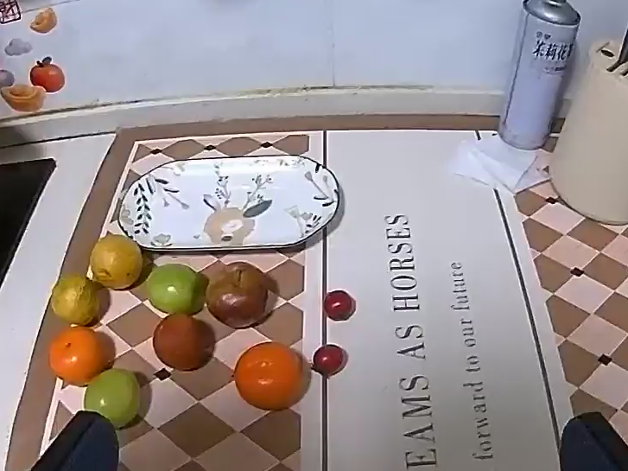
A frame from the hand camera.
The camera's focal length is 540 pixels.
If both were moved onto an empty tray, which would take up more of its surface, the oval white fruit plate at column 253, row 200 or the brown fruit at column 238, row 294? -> the oval white fruit plate
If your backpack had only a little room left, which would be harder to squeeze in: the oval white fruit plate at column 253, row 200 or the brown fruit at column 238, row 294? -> the oval white fruit plate
